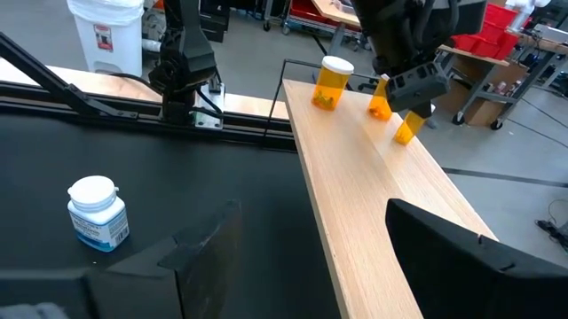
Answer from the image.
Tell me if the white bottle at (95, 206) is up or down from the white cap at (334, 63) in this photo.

down

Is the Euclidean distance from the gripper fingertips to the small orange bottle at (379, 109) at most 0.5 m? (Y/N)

Y

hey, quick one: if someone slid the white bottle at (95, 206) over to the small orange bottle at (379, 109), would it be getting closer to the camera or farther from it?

farther

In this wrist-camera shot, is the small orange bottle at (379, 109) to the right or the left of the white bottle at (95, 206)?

right

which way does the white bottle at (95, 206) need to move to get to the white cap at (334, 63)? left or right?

right

